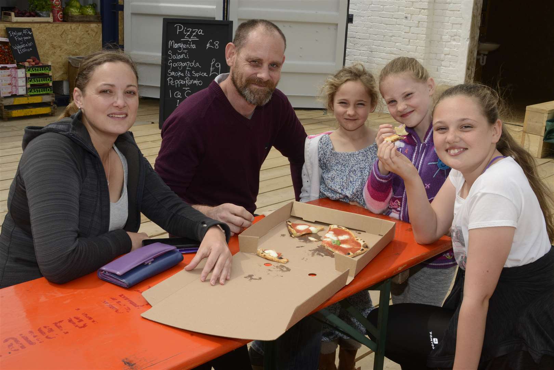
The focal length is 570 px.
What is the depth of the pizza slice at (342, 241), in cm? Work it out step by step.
Opposite edges: (328, 228), (367, 250)
Physical span ~ 15.9 cm
Span in the image = sqrt((367 - 328)**2 + (250 - 228)**2) = 45 px
Distance = focal length * physical span / span in the image = 570 * 15.9 / 45 = 201.4 cm
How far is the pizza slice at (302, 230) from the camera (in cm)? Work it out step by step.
Opposite edges: (286, 223), (323, 229)
Physical span ~ 14.3 cm
Span in the image = sqrt((323 - 286)**2 + (229 - 223)**2) = 37 px
Distance = focal length * physical span / span in the image = 570 * 14.3 / 37 = 220.3 cm
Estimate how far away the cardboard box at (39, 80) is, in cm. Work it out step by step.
Opposite edges: (26, 80), (52, 79)
Physical span ~ 31.4 cm
Span in the image = sqrt((52 - 26)**2 + (80 - 79)**2) = 26 px
Distance = focal length * physical span / span in the image = 570 * 31.4 / 26 = 688.4 cm
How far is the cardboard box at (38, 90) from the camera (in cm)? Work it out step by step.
Opposite edges: (27, 91), (53, 89)
Physical span ~ 32.3 cm
Span in the image = sqrt((53 - 27)**2 + (91 - 89)**2) = 26 px
Distance = focal length * physical span / span in the image = 570 * 32.3 / 26 = 708.1 cm
